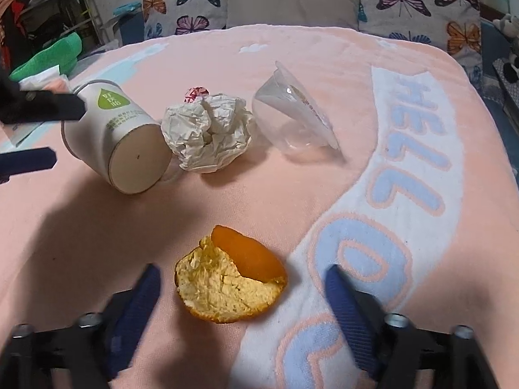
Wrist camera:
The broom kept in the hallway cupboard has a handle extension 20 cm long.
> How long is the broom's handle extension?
20 cm long.
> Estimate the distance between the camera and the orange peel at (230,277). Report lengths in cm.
That's 11.0 cm.
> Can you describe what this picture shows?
A gripper is held over a soft cloth with lettering on it, where an orange peel, a crumpled paper, a paper cup and a clear plastic item are lying.
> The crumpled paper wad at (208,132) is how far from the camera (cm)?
The depth is 14.7 cm.
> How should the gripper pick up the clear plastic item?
Grip it lightly, because thin plastic can bend or crush easily.
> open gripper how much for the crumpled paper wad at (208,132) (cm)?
5.6 cm wide.
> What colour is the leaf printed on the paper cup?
The leaf is green.
